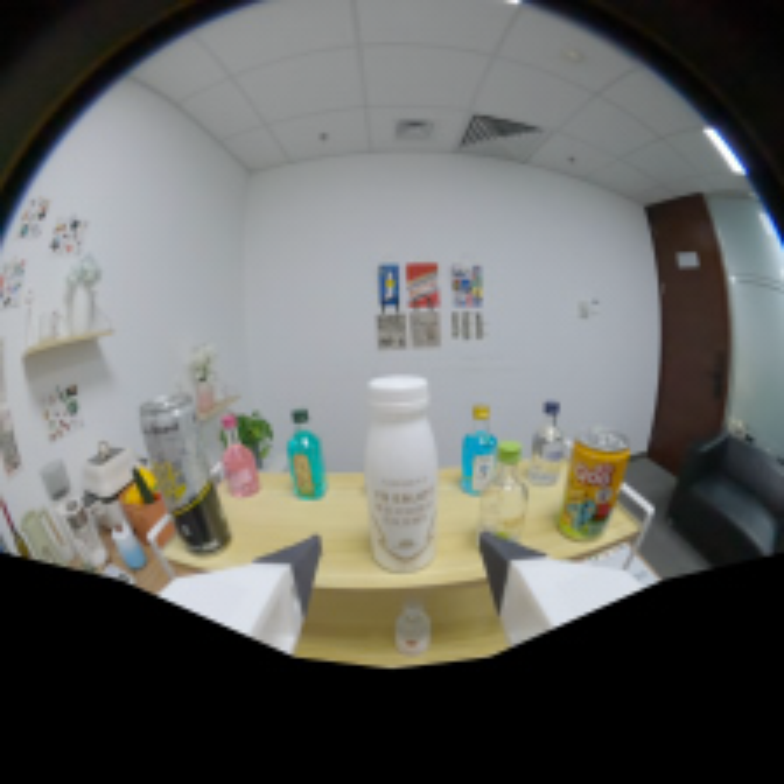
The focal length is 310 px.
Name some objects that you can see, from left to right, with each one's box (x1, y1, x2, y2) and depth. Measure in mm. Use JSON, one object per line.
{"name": "black and silver can", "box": [140, 392, 231, 553], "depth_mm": 185}
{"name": "pink glass bottle", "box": [220, 413, 259, 497], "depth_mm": 317}
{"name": "green potted plant", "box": [234, 410, 273, 469], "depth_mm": 1380}
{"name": "teal glass bottle", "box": [287, 410, 329, 500], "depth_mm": 313}
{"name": "white bottle", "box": [364, 374, 438, 574], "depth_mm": 191}
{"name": "small clear bottle", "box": [396, 598, 430, 654], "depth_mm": 248}
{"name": "small clear bottle", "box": [462, 406, 497, 497], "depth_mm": 311}
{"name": "clear bottle with green cap", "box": [480, 441, 528, 542], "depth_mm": 209}
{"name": "small clear bottle", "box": [525, 402, 567, 486], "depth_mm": 308}
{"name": "yellow drink can", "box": [556, 427, 630, 542], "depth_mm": 194}

